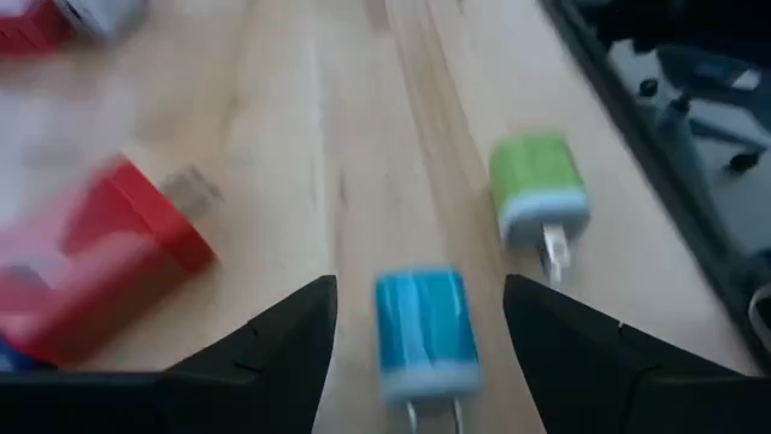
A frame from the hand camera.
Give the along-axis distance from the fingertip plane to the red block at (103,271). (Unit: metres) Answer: approximately 0.007 metres
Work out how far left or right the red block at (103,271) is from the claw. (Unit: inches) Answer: 3.8 inches left
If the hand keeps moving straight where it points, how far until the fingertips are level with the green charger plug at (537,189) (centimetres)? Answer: approximately 3.2 centimetres
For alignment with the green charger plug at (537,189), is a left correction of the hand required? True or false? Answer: false
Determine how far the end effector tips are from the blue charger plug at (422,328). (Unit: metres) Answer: approximately 0.011 metres
